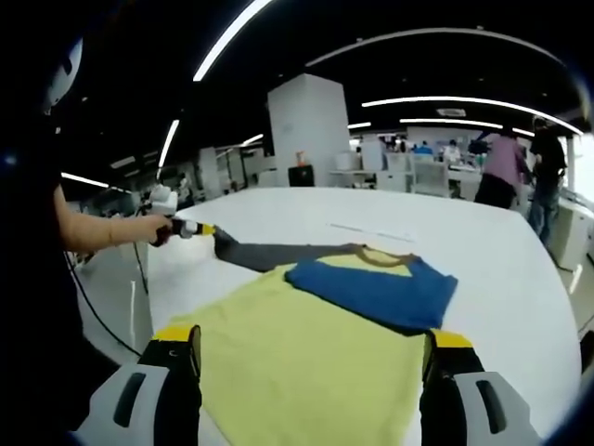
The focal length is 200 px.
Prompt: Does the camera see the surface at <399, 308> at a greater distance than the surface at <353, 371>?
Response: yes

Prompt: Does the camera see the surface at <329, 96> at a greater distance than the surface at <355, 128>?
Response: no

Prompt: Does the camera see the surface at <456, 124> at a greater distance than the surface at <421, 271>?
Response: yes

Prompt: What's the distance between the surface at <353, 371> and the surface at <421, 271>, in m?
Response: approx 0.23 m

Prompt: How much distance separates the camera from the surface at <399, 142>, in m?
Response: Roughly 4.02 m.

Prompt: Please determine how far apart the surface at <399, 142> and the surface at <355, 128> are. (in m)
Response: 1.86 m or so.

